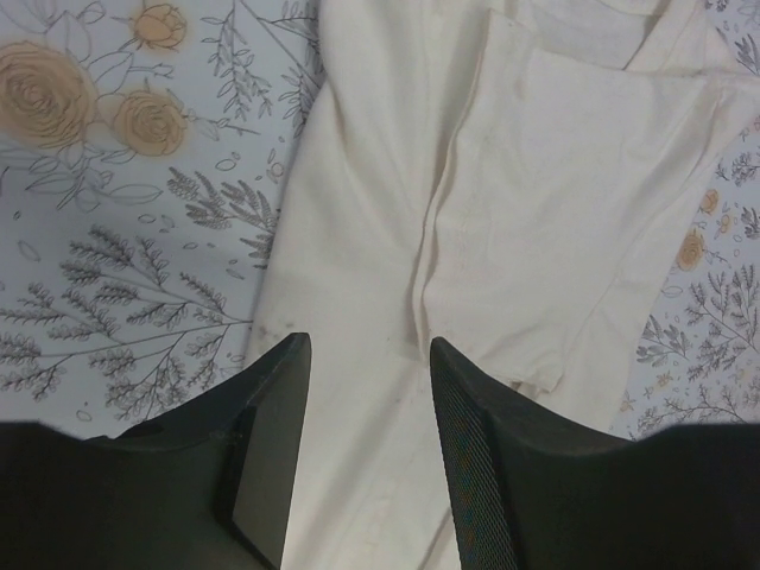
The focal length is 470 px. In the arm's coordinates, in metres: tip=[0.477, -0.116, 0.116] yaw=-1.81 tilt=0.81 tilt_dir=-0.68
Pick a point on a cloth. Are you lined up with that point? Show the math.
Cloth: pixel (373, 244)
Where the gripper would land, going straight down: (292, 297)
Offset right in the image ≈ 0.042 m
Offset up in the image ≈ 0.025 m
Image right, in the arm's axes = (cos(yaw), sin(yaw)) = (cos(-1.81), sin(-1.81)) = (-0.237, -0.972)
Image up, in the arm's axes = (-sin(yaw), cos(yaw)) = (0.972, -0.237)
Move = offset right · image right + offset up · image up = 0.042 · (-0.237, -0.972) + 0.025 · (0.972, -0.237) = (0.014, -0.047) m
Target = tip + move = (0.477, -0.116) + (0.014, -0.047) = (0.491, -0.163) m
Length of the move = √(0.014² + (-0.047)²) = 0.049 m
Lined up (within 0.02 m)? 0.049 ≥ 0.02, so no
